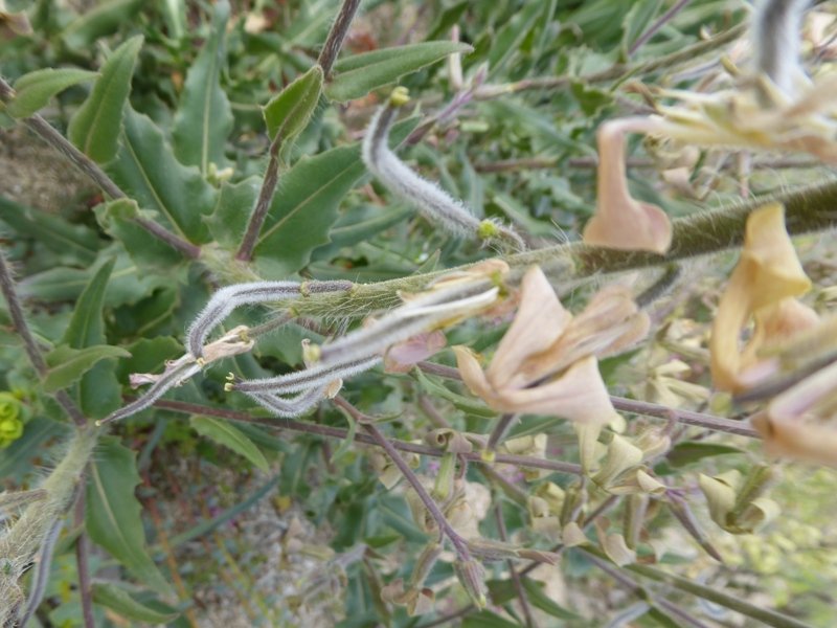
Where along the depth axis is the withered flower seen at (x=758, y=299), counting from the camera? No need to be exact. Approx. 12 centimetres.
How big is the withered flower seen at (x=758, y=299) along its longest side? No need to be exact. Approx. 2 centimetres.
